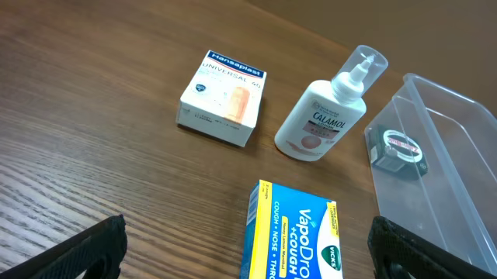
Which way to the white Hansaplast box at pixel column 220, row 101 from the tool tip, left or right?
Left.
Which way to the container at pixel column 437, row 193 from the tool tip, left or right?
Right.
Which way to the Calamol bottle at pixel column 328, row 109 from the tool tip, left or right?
Right.
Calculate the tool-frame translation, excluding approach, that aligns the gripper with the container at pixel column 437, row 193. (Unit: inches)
Right 6.6 in, then down 2.7 in.
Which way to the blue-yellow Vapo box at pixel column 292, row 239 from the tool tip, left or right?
Right.
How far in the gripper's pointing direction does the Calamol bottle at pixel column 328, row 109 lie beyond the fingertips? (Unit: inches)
6.2 in.
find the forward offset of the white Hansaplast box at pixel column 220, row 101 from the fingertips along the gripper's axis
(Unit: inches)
7.2 in.
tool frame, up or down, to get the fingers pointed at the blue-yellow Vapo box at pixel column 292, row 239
Down.
